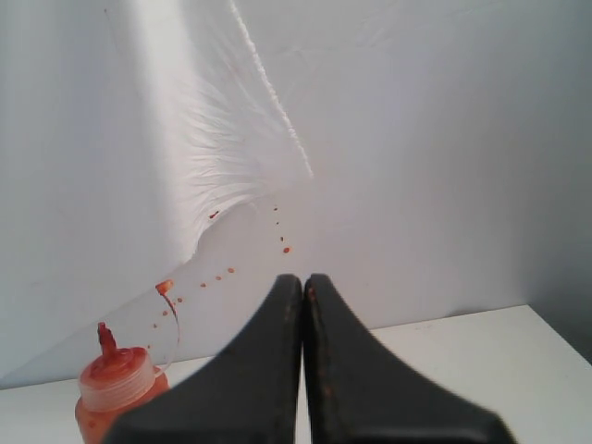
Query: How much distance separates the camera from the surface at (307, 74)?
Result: 57.6 centimeters
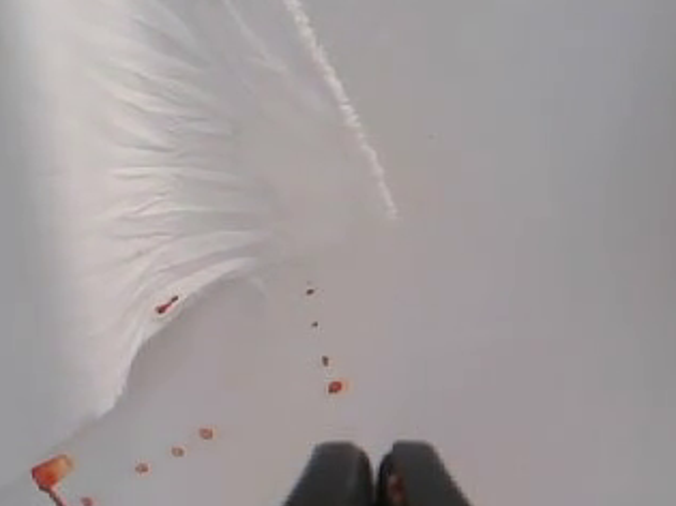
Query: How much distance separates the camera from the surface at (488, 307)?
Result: 63.1 centimeters
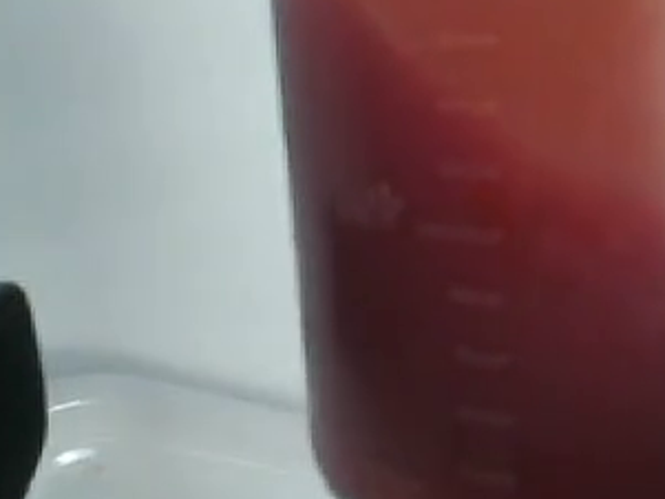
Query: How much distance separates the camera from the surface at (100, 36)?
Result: 31.8 centimeters
